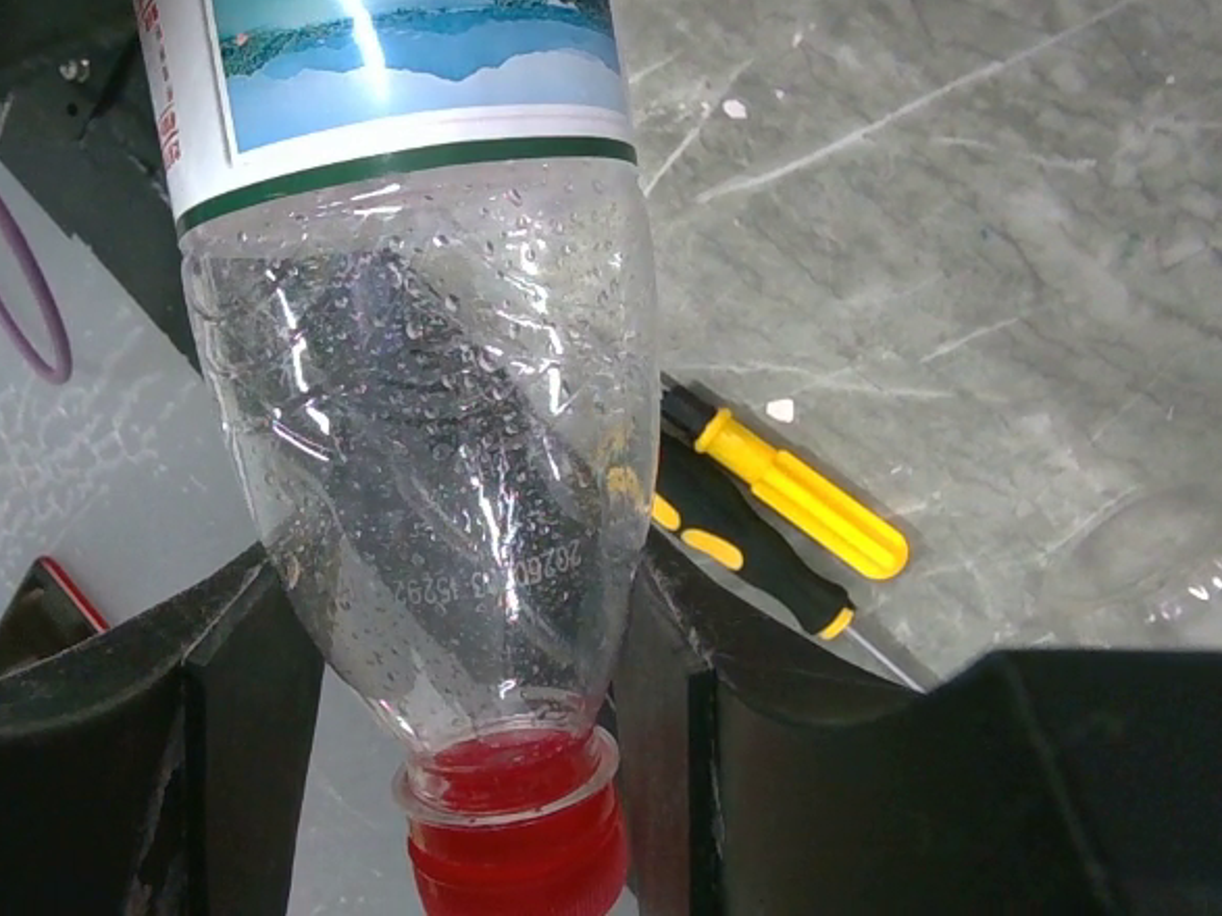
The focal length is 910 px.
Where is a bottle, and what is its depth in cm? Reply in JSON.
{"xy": [392, 92], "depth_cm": 9.5}
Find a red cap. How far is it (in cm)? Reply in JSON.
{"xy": [515, 827], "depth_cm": 11.1}
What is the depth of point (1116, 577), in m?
0.292
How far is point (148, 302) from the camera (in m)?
0.439
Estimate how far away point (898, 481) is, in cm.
31.4
